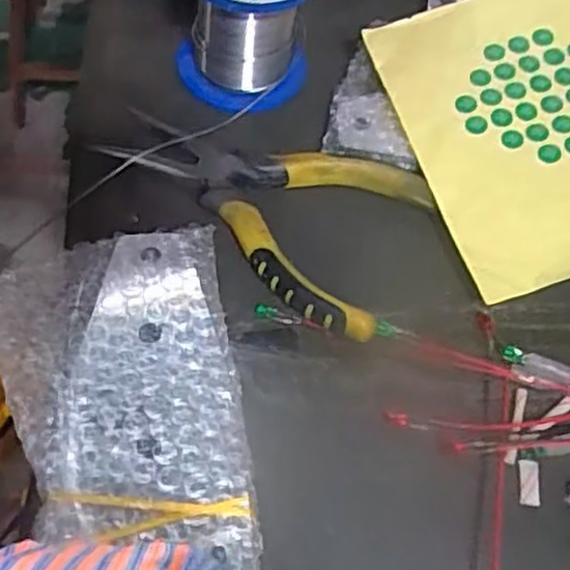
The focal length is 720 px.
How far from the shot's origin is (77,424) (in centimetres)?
24.6

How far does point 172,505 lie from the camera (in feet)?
0.765

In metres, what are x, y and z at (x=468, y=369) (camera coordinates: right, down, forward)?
(0.074, 0.034, 0.300)

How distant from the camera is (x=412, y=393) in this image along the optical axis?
0.290 m

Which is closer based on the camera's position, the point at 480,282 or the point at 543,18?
the point at 480,282

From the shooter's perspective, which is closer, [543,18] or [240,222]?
[240,222]

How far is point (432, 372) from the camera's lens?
11.68 inches

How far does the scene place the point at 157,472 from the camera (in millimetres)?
240

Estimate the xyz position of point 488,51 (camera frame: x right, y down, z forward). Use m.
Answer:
(0.097, -0.112, 0.356)

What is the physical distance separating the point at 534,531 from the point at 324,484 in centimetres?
7.7

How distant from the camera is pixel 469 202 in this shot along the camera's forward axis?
32.9cm

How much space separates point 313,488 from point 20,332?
0.412ft

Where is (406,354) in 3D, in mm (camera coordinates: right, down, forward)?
(49, 29, 299)

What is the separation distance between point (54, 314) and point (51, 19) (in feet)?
4.995

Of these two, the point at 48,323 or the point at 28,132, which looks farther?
the point at 28,132

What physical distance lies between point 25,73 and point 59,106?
12.3cm

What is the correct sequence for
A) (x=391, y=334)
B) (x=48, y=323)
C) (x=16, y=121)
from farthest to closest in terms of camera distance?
(x=16, y=121), (x=391, y=334), (x=48, y=323)

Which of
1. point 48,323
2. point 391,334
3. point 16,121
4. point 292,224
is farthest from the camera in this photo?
point 16,121

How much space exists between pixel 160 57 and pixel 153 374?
7.78 inches

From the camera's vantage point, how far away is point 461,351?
30.5cm

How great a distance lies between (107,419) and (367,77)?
218 millimetres

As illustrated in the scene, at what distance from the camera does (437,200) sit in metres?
0.332

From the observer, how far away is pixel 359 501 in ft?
0.877
